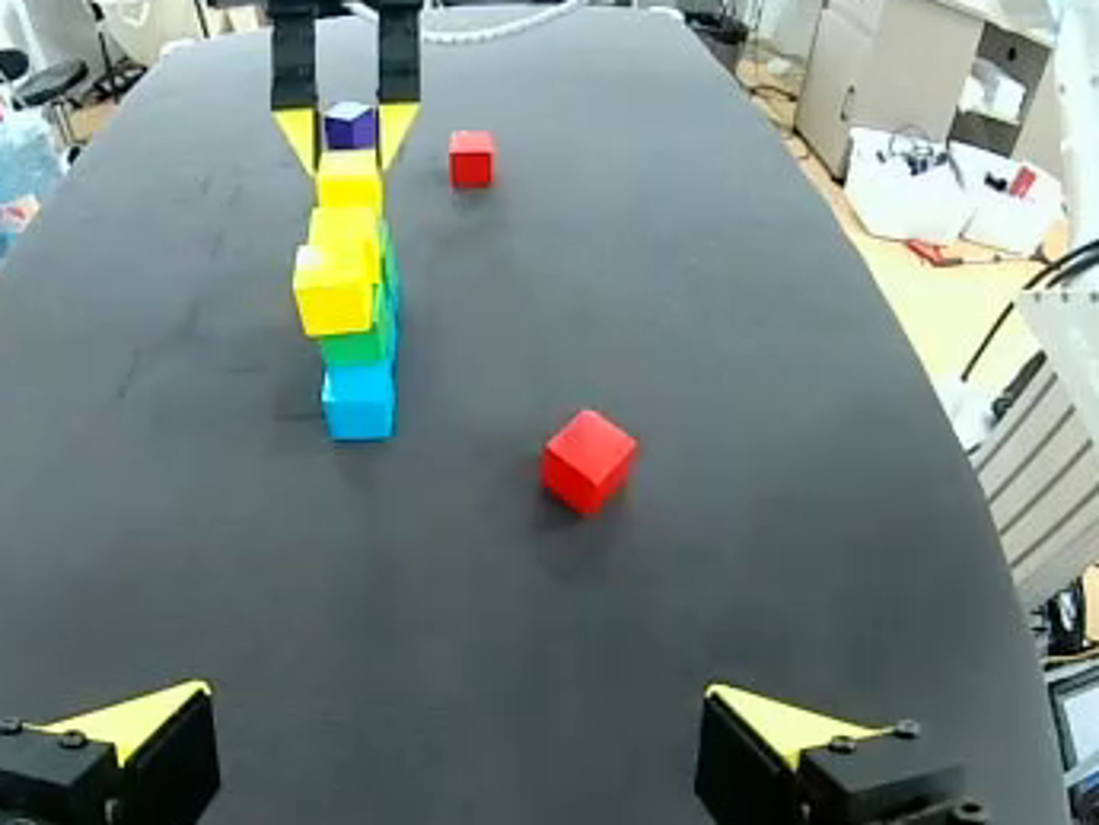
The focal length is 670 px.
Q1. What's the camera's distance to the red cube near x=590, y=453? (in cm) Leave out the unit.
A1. 29.3

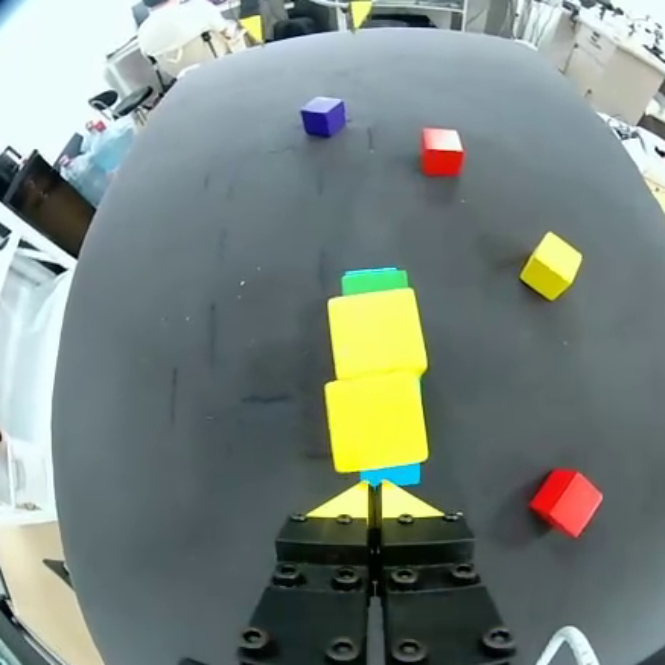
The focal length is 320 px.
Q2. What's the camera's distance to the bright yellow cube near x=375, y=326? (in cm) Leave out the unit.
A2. 11.3

